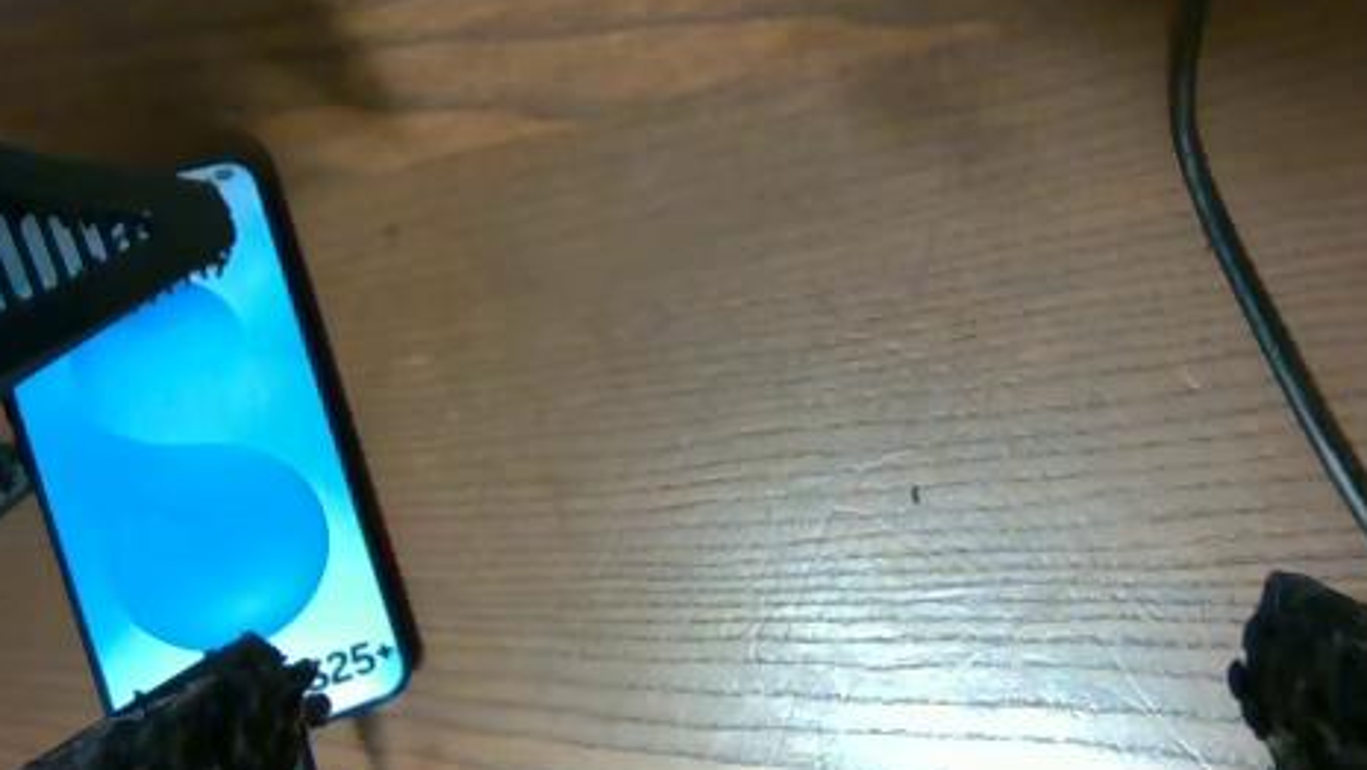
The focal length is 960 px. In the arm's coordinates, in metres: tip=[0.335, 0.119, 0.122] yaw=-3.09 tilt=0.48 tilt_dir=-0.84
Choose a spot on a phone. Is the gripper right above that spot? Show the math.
Phone: at (183, 424)
Going straight down, the gripper lands at: (915, 468)
Offset right in the image ≈ -0.192 m
Offset up in the image ≈ 0.004 m
Image right, in the arm's axes = (cos(yaw), sin(yaw)) = (cos(-3.09), sin(-3.09)) = (-0.999, -0.052)
Image up, in the arm's axes = (-sin(yaw), cos(yaw)) = (0.052, -0.999)
Move = offset right * image right + offset up * image up = -0.192 * (-0.999, -0.052) + 0.004 * (0.052, -0.999) = (0.192, 0.006) m
New position = tip + move = (0.335, 0.119) + (0.192, 0.006) = (0.527, 0.125) m
Distance to move = sqrt(0.192^2 + 0.006^2) = 0.192 m
Lined up (within 0.02 m)? 0.192 >= 0.02, so no
